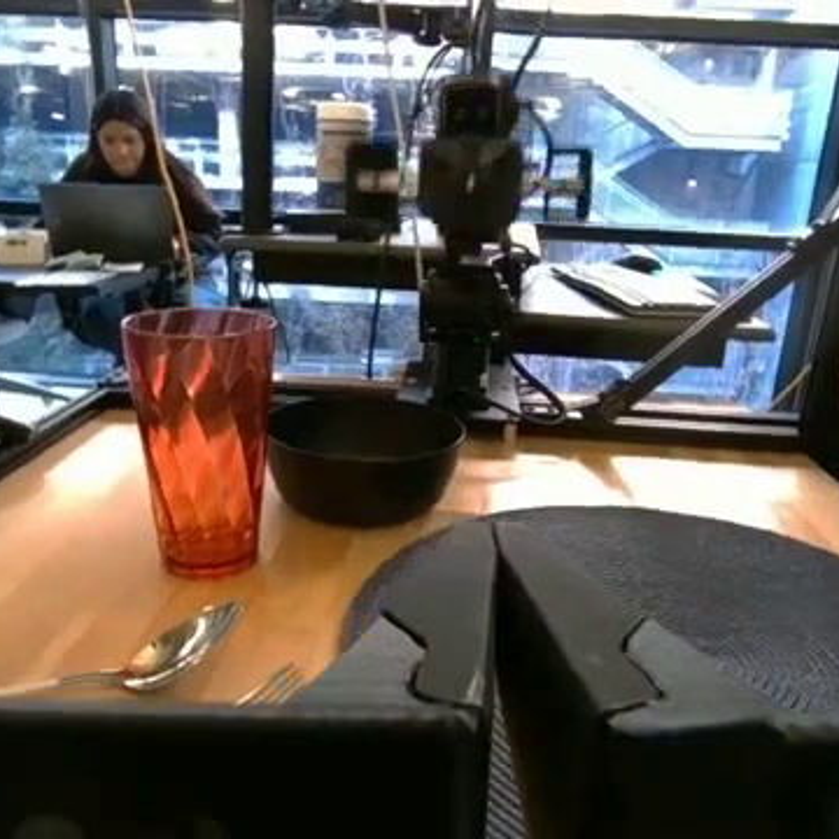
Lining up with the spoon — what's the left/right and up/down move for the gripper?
129 mm left and 183 mm down in the gripper frame.
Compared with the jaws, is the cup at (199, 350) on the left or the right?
Left!
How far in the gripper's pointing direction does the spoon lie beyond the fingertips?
Approximately 223 mm.
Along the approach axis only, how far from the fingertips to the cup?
About 326 mm.
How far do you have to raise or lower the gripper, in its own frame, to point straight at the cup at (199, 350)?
In the gripper's frame, the vertical correction needed to align with the cup at (199, 350) is 52 mm down.
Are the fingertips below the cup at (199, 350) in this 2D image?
Yes.
